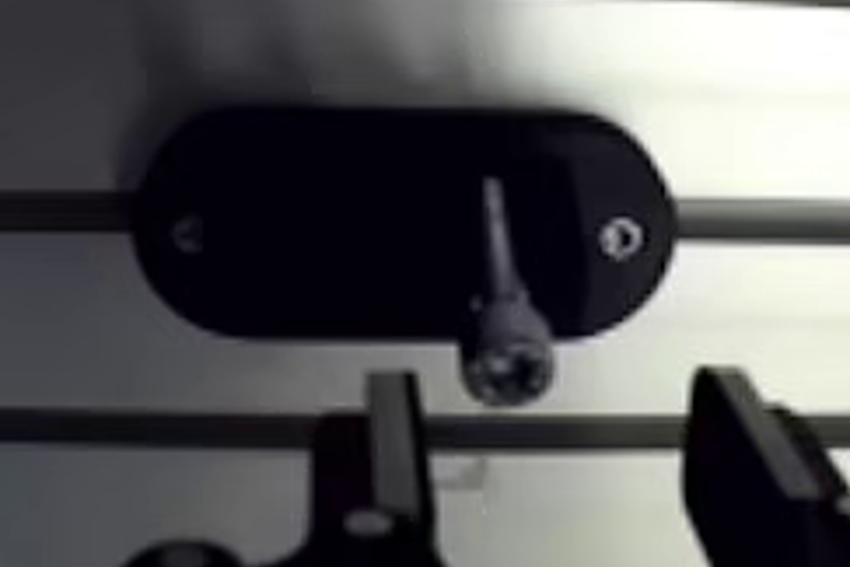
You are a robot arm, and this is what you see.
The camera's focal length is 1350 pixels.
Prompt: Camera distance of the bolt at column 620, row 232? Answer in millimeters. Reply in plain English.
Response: Relative to the camera, the bolt at column 620, row 232 sits at a depth of 252 mm.

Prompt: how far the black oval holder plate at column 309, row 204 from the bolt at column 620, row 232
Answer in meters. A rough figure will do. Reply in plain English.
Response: The black oval holder plate at column 309, row 204 and the bolt at column 620, row 232 are 0.06 m apart.

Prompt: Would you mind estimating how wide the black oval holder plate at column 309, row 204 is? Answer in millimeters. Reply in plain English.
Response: The black oval holder plate at column 309, row 204 has a width of 44 mm.

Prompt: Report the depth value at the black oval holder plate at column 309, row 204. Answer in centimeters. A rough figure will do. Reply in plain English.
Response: The black oval holder plate at column 309, row 204 has a depth from the camera of 25 cm.

